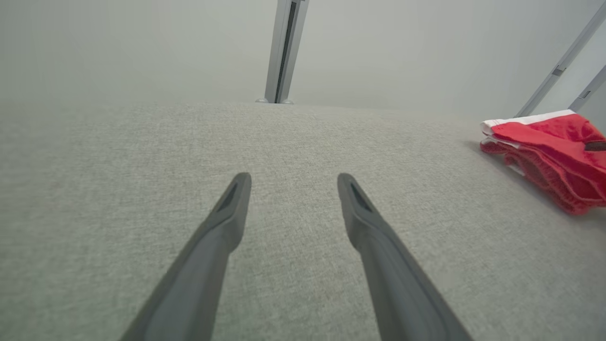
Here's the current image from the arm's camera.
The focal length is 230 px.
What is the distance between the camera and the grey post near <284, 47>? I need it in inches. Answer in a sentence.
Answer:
The camera is separated from the grey post near <284, 47> by 21.3 inches.
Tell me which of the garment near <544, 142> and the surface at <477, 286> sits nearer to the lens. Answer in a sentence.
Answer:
The garment near <544, 142> and the surface at <477, 286> differ in depth, and the closer of them is the surface at <477, 286>.
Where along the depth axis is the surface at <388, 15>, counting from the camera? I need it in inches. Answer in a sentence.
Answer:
The camera is separated from the surface at <388, 15> by 21.9 inches.
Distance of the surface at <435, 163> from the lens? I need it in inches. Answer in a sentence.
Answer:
The distance between the lens and the surface at <435, 163> is 9.6 inches.
